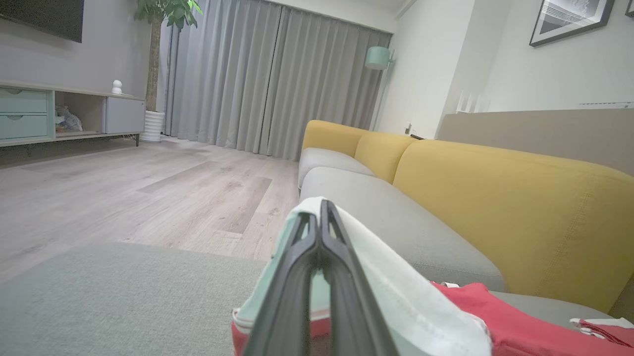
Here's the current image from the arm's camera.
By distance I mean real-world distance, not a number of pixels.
The distance from the point at (x=122, y=90) to the point at (x=350, y=62) is 283 cm.
The point at (x=352, y=73) is at a depth of 346 cm.
The camera is separated from the point at (x=327, y=62) by 340 cm.
Relative to the camera, the point at (x=122, y=90) sits at a depth of 251 cm.
The depth of the point at (x=350, y=62) is 342 cm.
